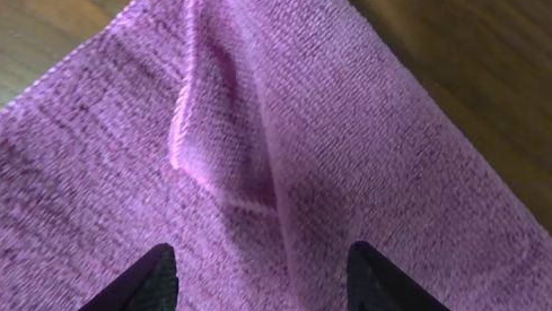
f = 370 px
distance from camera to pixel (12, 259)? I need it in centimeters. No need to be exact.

12cm

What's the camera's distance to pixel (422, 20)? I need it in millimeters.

130mm

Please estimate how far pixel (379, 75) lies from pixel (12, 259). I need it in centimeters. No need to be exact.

14cm

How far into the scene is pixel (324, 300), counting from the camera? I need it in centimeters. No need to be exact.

14cm

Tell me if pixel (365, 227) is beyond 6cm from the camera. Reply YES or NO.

YES

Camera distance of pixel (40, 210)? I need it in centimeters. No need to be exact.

12cm

